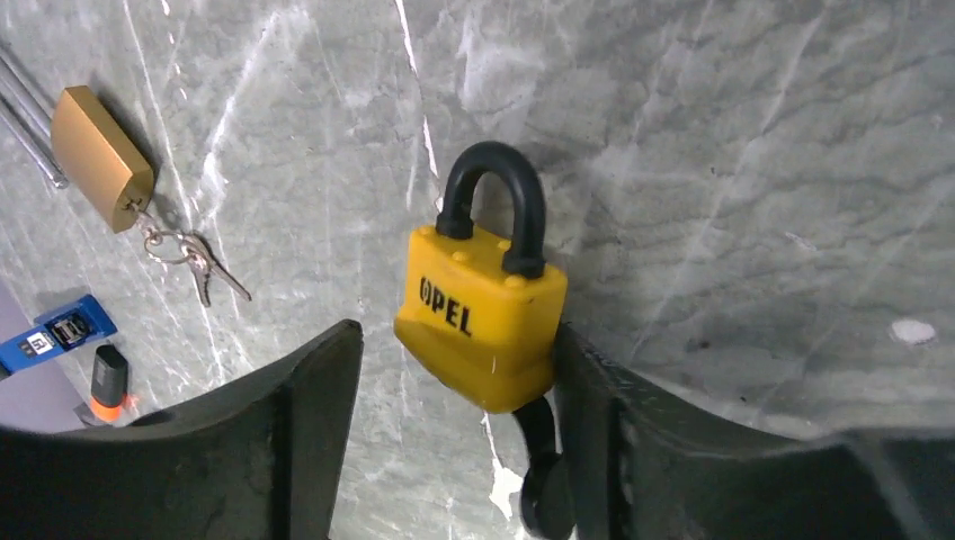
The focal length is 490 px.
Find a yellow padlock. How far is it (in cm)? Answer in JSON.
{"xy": [485, 291], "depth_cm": 11.6}
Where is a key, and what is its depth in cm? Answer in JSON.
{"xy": [204, 264], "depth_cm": 23.6}
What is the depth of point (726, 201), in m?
0.11
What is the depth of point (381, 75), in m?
0.14
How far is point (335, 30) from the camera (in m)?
0.14
